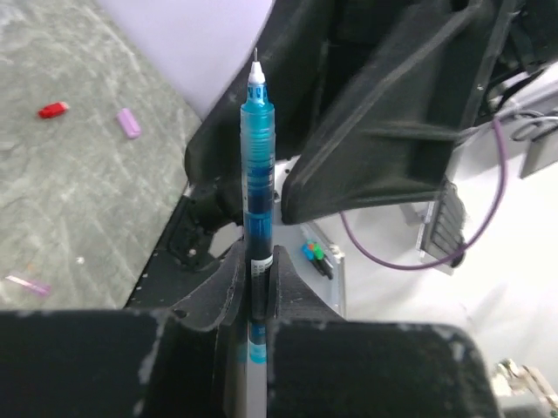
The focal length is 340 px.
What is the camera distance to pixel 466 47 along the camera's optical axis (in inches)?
4.49

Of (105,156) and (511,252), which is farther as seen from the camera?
(511,252)

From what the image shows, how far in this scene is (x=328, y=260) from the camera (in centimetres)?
93.5

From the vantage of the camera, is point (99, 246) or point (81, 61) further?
point (81, 61)

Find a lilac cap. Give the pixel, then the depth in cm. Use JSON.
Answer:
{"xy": [129, 123], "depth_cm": 52.6}

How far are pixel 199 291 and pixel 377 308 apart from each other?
1.32 metres

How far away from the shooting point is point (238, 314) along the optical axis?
98 mm

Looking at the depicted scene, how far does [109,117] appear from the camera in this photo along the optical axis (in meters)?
0.51

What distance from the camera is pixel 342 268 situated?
103.1cm

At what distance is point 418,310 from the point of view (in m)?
1.30

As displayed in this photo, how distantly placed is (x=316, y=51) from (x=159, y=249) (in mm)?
423

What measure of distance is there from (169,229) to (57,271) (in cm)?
17.5

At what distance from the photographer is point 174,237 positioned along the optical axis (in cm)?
51.5

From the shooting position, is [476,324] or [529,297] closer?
[529,297]

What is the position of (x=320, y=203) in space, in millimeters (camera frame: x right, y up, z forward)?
(12, 2, 97)

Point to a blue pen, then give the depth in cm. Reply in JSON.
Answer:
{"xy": [255, 174], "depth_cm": 9.9}

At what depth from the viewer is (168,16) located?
64.8 cm

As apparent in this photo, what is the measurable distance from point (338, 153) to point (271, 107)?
0.87 inches

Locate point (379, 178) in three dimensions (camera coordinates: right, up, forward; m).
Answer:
(0.036, 0.012, 0.120)

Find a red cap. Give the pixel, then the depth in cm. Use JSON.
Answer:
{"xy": [53, 109], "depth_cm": 42.7}
